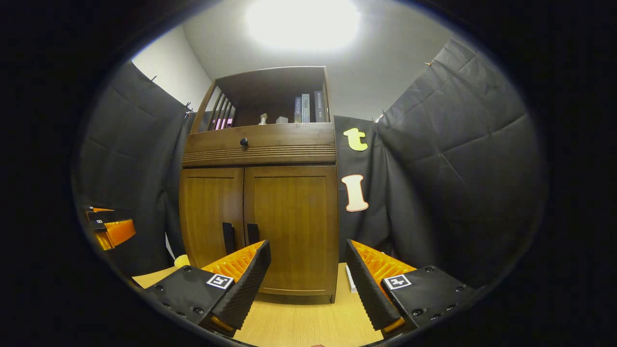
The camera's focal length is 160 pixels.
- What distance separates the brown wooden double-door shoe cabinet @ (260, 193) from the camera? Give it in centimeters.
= 43.2
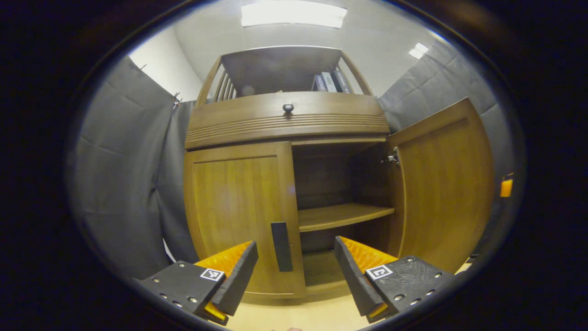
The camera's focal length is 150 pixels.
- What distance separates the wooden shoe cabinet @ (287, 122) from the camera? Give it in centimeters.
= 32.8
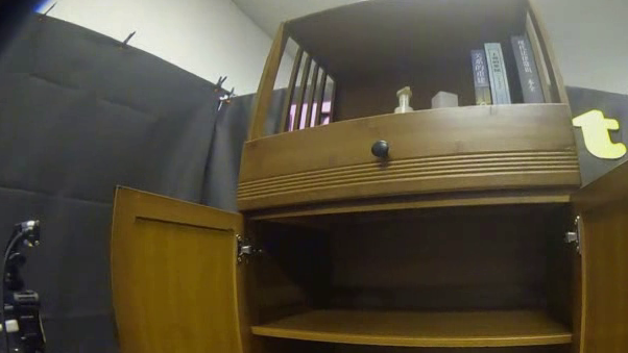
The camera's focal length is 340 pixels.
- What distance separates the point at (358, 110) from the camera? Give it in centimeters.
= 98.3
